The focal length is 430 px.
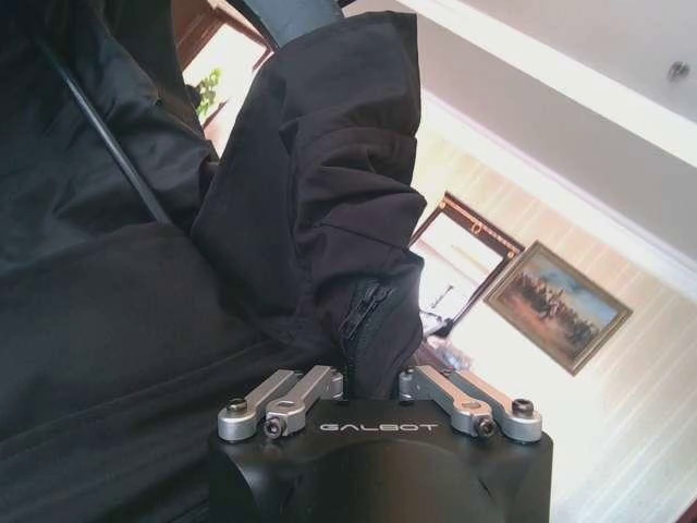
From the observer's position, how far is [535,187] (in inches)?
133.18

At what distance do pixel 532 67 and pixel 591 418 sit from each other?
7.793ft

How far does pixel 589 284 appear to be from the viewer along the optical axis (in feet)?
10.267

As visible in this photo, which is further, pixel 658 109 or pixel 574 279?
pixel 574 279

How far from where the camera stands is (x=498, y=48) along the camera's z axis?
2.591 meters

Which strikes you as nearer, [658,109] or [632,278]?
[658,109]

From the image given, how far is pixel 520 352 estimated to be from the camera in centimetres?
315.9

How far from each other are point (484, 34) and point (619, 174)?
125.9cm

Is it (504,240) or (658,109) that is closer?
(658,109)

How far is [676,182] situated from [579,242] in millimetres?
843

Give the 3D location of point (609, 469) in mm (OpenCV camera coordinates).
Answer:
(1796, 1389, 2867)

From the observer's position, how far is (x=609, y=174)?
282.8cm

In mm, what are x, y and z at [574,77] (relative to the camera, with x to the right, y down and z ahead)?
(1321, -1071, 2431)

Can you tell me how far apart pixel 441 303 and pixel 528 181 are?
47.63 inches

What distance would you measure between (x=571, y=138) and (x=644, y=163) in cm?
47.3

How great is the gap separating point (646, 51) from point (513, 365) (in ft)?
6.908

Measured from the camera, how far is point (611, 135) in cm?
250.1

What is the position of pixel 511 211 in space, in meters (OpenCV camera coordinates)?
(1.330, -0.418, 3.392)

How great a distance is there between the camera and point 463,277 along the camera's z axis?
10.914 ft

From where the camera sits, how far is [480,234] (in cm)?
335.6

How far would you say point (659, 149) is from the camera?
2331 millimetres
